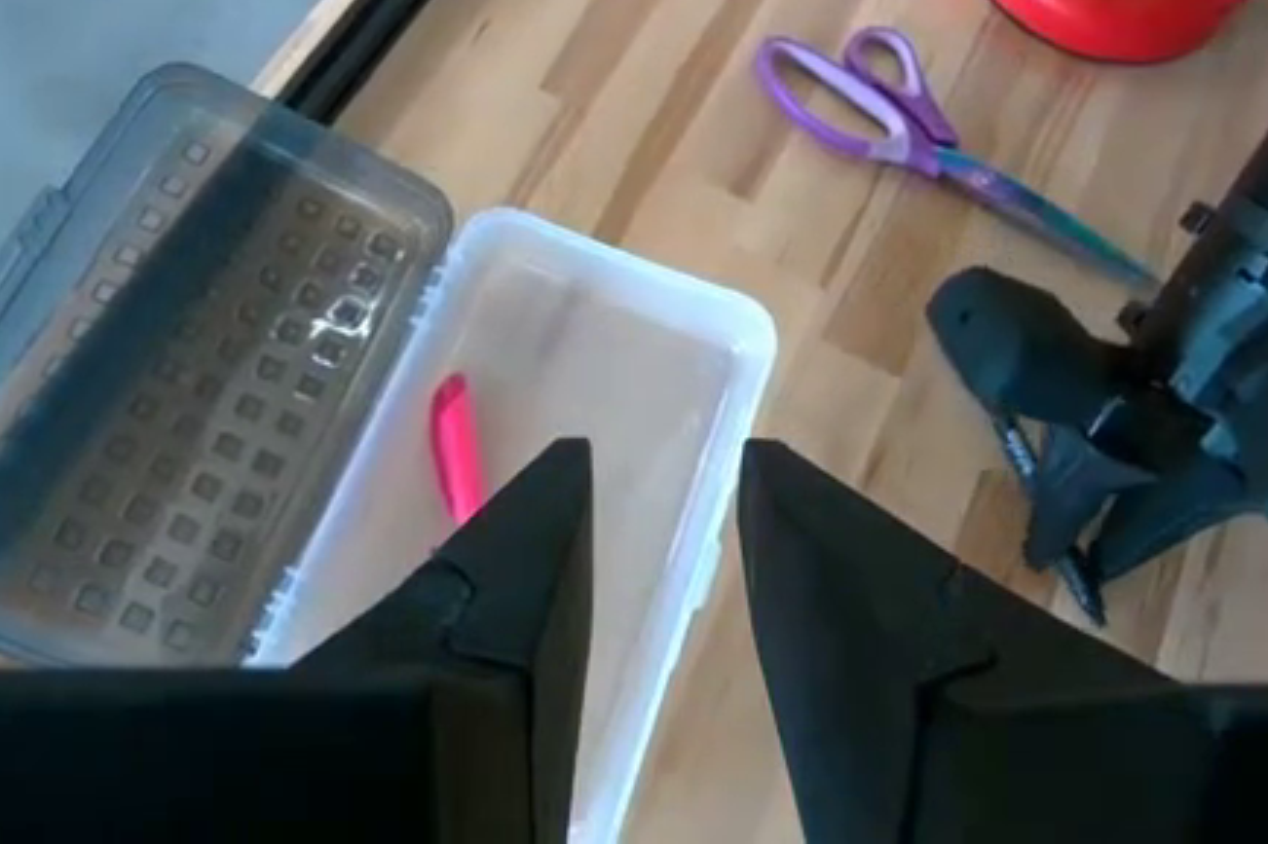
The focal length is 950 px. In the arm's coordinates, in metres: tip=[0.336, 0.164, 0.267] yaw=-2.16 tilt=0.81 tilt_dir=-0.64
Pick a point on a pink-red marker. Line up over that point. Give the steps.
Pink-red marker: pixel (448, 442)
Spot straight below the gripper: (584, 701)
Gap right in the picture ≈ -0.054 m
Gap up in the picture ≈ 0.094 m
Picture right, in the arm's axes = (cos(yaw), sin(yaw)) = (cos(-2.16), sin(-2.16)) = (-0.556, -0.831)
Picture up, in the arm's axes = (-sin(yaw), cos(yaw)) = (0.831, -0.556)
Move = gap right · picture right + gap up · picture up = -0.054 · (-0.556, -0.831) + 0.094 · (0.831, -0.556) = (0.108, -0.007) m
Goal = tip + move = (0.336, 0.164) + (0.108, -0.007) = (0.444, 0.157) m
Length of the move = √(0.108² + (-0.007)²) = 0.108 m
Lined up to begin with (within 0.02 m)? 0.108 ≥ 0.02, so no
